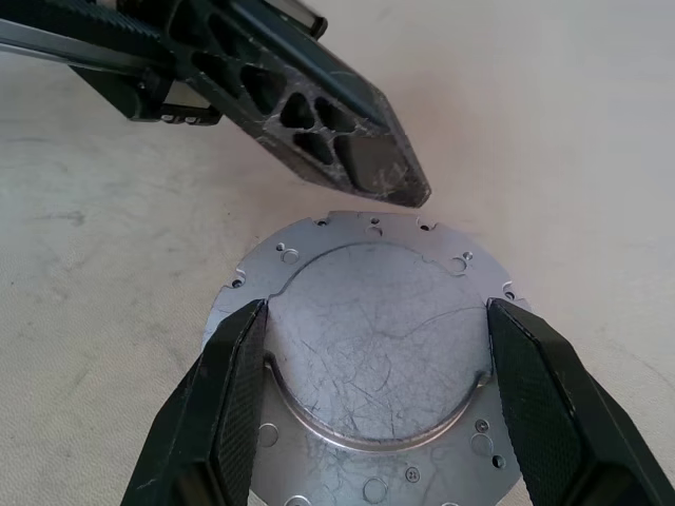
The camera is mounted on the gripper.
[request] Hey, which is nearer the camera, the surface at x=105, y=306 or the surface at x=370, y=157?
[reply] surface at x=370, y=157
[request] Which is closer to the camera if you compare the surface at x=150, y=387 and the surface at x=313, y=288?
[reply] surface at x=313, y=288
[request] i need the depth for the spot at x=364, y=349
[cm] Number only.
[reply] 10
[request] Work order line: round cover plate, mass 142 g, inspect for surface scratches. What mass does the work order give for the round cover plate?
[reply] The work order gives a mass of 142 g.
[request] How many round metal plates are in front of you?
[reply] There is one round metal plate.
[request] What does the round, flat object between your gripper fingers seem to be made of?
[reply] Silvery metal
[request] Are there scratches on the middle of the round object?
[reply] Yes, its middle is covered in scratches.
